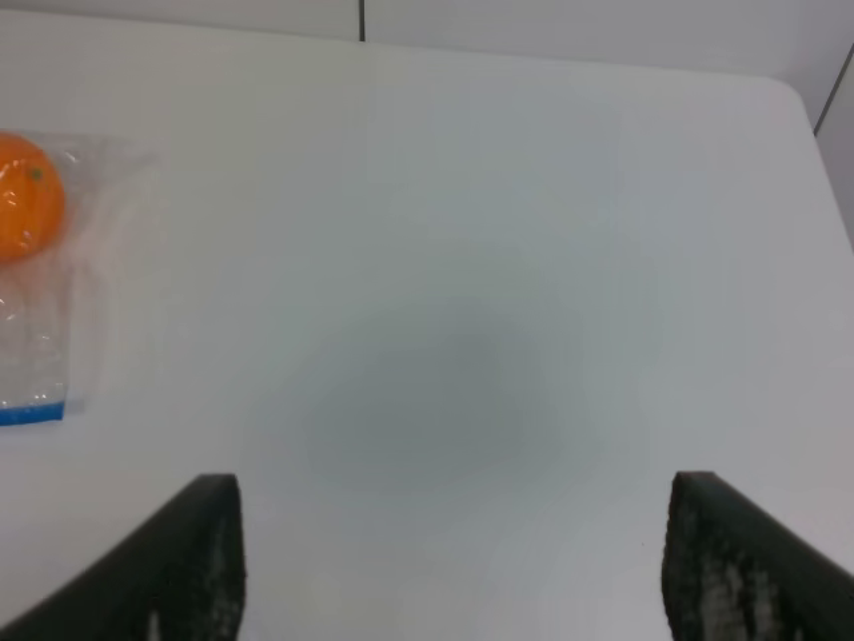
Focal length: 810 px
Could you work out how far sideways the hand needs to shift to line up with the blue zip strip, in meters? Reply in plain English.
The arm's lateral step to align the jaws with the blue zip strip is 0.202 metres left.
Give me the range from the camera to the blue zip strip. [meters] Reply in plain English.
Measured from the camera, the blue zip strip is 0.435 metres away.
